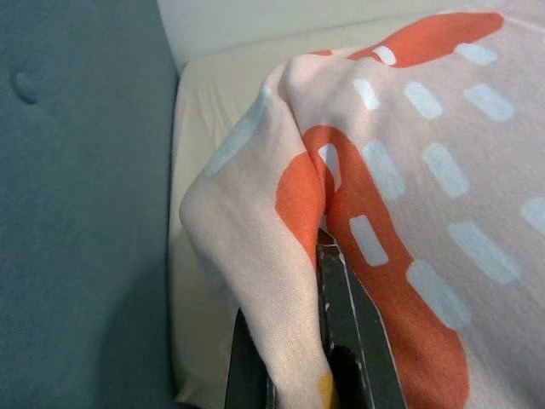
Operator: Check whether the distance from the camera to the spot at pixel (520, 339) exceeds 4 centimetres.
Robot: yes
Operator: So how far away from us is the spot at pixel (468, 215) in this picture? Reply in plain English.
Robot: From the lens, the spot at pixel (468, 215) is about 9.0 centimetres away.
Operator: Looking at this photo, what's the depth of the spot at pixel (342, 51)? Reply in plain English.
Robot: In this image, the depth of the spot at pixel (342, 51) is roughly 13.2 centimetres.
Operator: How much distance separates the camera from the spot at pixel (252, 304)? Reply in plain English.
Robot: The range from the camera to the spot at pixel (252, 304) is 6.9 centimetres.
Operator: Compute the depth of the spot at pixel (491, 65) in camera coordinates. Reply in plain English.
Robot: In camera coordinates, the spot at pixel (491, 65) has a depth of 11.8 centimetres.
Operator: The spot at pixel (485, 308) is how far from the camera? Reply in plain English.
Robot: The depth of the spot at pixel (485, 308) is 8.0 centimetres.
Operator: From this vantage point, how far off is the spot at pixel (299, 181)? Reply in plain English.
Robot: The spot at pixel (299, 181) lies at roughly 9.5 centimetres from the camera.
